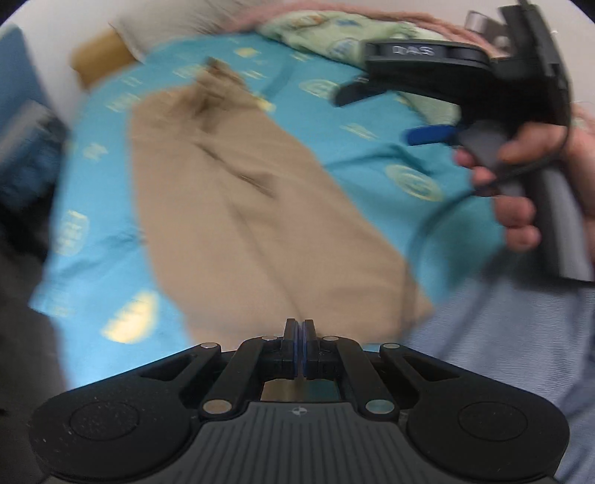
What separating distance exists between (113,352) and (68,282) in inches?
5.77

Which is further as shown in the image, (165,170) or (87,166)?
(87,166)

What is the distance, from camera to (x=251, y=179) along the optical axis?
1.076 ft

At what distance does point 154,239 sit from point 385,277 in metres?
0.265

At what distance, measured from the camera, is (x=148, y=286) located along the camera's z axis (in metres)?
0.267

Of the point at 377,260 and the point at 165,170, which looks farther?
the point at 165,170

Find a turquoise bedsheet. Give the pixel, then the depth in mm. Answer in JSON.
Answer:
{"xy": [353, 112], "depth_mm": 484}

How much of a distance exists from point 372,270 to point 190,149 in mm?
287

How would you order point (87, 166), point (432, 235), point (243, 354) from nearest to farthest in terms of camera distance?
1. point (243, 354)
2. point (432, 235)
3. point (87, 166)

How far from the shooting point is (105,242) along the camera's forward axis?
0.296 metres

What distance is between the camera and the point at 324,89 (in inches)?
21.21

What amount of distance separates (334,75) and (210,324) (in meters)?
0.633

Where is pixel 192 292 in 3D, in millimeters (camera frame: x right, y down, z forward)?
(-109, 33, 263)

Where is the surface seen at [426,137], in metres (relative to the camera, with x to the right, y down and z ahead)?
(0.132, -0.128, 0.248)

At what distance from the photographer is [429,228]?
325 mm

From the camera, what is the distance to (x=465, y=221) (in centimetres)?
33.4

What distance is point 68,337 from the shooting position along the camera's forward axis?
24.7cm

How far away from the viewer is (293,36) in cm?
63.0
